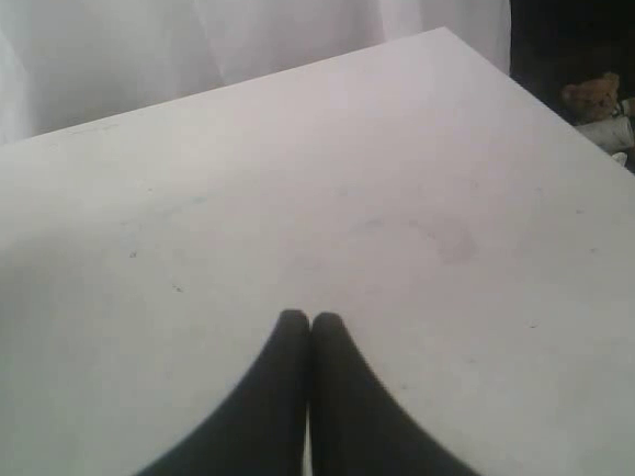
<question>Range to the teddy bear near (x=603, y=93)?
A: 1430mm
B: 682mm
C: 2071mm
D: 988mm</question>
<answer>A</answer>
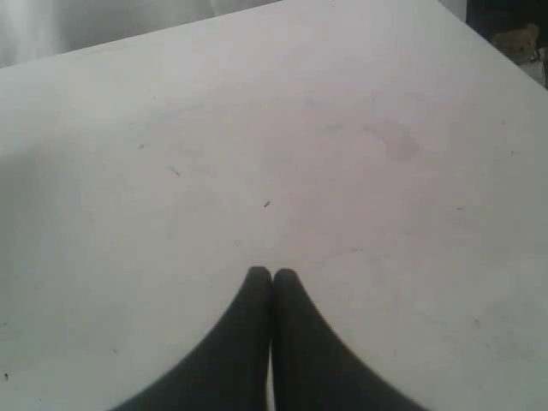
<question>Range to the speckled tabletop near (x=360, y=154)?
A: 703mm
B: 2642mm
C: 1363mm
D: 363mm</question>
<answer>D</answer>
